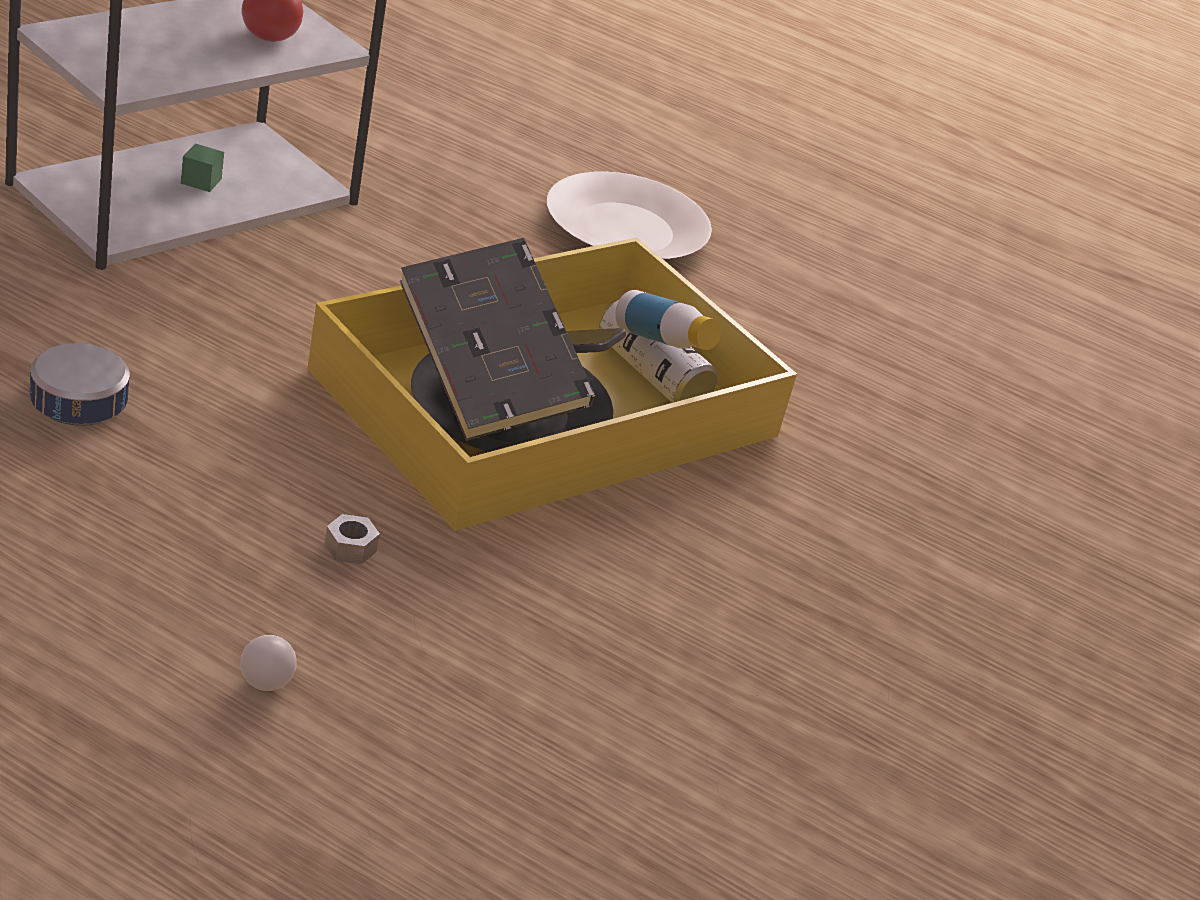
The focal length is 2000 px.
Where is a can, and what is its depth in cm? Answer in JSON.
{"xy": [79, 384], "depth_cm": 174.4}
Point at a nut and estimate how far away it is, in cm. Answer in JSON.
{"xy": [351, 539], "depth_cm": 166.9}
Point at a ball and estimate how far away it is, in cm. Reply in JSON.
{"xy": [268, 662], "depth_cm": 150.9}
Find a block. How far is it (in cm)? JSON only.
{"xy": [202, 167], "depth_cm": 208.0}
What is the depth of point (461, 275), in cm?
183.6
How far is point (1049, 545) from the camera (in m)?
1.90
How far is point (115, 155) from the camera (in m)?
2.12
